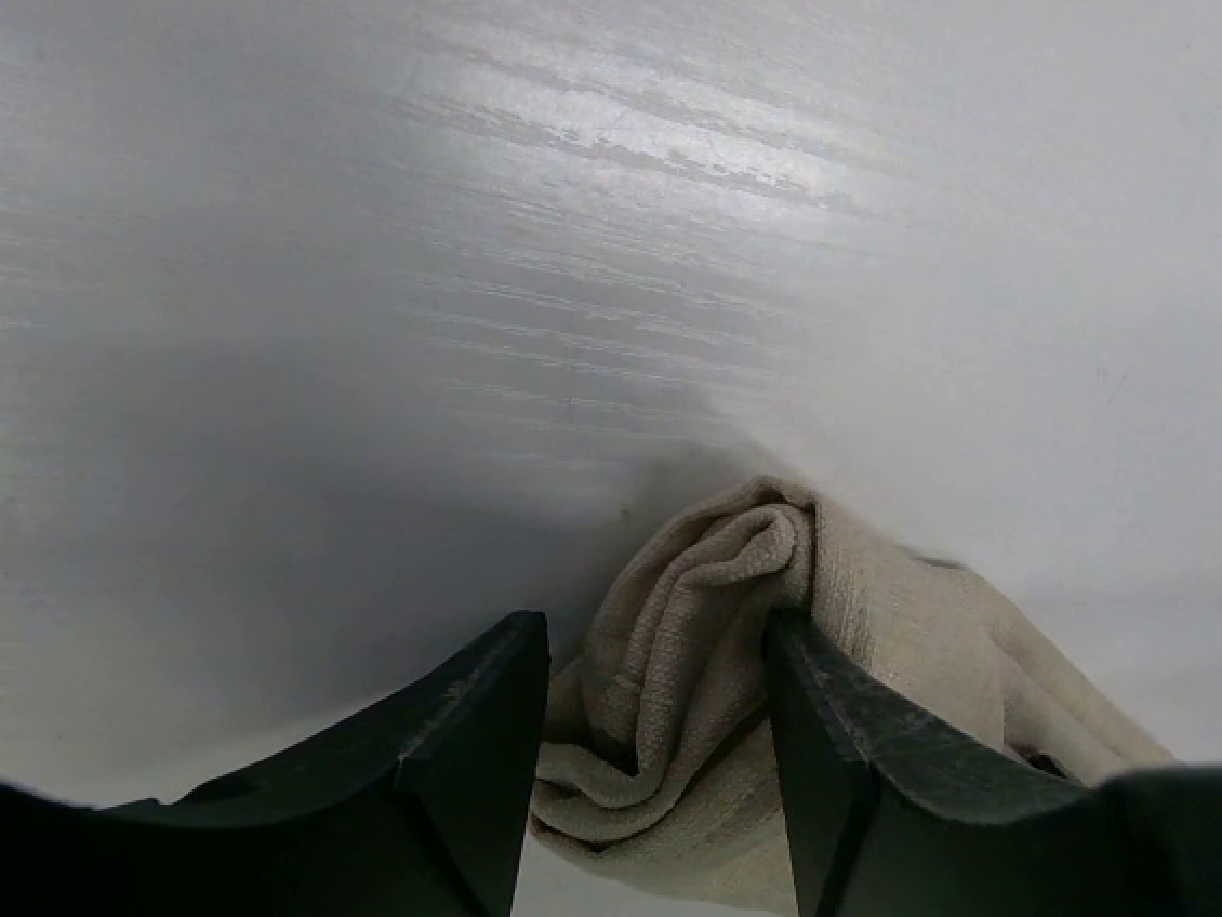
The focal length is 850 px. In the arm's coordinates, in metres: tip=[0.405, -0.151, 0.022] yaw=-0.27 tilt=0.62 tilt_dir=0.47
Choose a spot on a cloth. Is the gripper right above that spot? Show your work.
Cloth: at (654, 790)
Going straight down, the gripper lands at: (654, 623)
Gap right in the picture ≈ -0.009 m
Gap up in the picture ≈ -0.021 m
Picture right, in the arm's axes = (cos(yaw), sin(yaw)) = (cos(-0.27), sin(-0.27)) = (0.964, -0.267)
Picture up, in the arm's axes = (-sin(yaw), cos(yaw)) = (0.267, 0.964)
Move = gap right * picture right + gap up * picture up = -0.009 * (0.964, -0.267) + (-0.021) * (0.267, 0.964) = (-0.014, -0.018) m
Target = tip + move = (0.405, -0.151) + (-0.014, -0.018) = (0.391, -0.169) m
Length of the move = sqrt((-0.014)^2 + (-0.018)^2) = 0.023 m
Lined up (within 0.02 m)? 0.023 >= 0.02, so no
